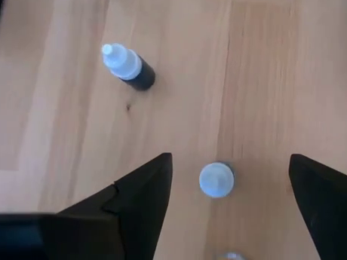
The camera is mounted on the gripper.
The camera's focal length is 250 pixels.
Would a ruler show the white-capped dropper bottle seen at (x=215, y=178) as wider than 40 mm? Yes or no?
no

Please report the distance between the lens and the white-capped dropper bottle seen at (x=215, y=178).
4.6 in

